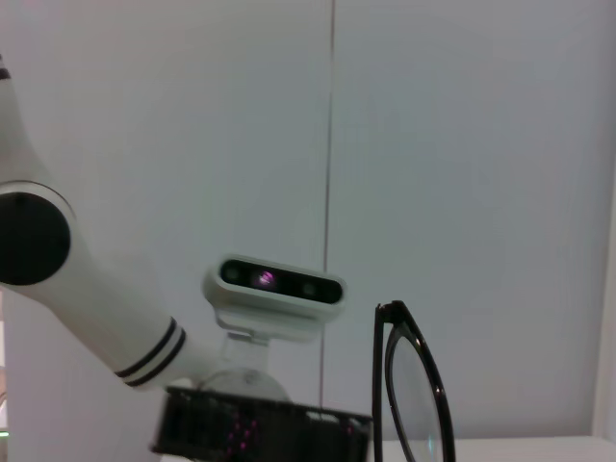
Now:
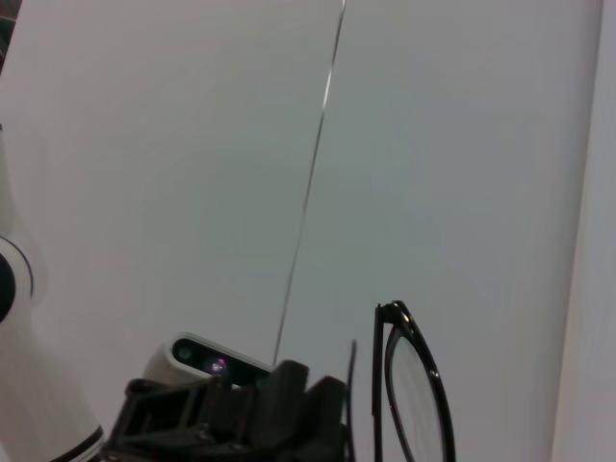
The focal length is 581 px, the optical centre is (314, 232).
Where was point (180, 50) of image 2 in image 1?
out of view
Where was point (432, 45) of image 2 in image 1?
out of view
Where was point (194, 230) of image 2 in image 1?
[230, 112]
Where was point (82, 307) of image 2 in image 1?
[141, 204]
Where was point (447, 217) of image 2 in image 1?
[488, 50]
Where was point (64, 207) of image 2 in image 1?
[98, 110]
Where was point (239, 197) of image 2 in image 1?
[267, 69]
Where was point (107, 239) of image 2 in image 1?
[148, 135]
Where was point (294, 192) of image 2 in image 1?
[322, 52]
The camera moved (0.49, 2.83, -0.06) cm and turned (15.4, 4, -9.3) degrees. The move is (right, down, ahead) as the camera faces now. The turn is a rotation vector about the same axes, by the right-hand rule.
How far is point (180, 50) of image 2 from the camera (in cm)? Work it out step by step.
In image 1: out of view, so can't triangulate
Depth by eye ≈ 70.1 cm
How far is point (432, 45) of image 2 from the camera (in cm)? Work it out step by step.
In image 1: out of view, so can't triangulate
Depth by eye ≈ 74.5 cm
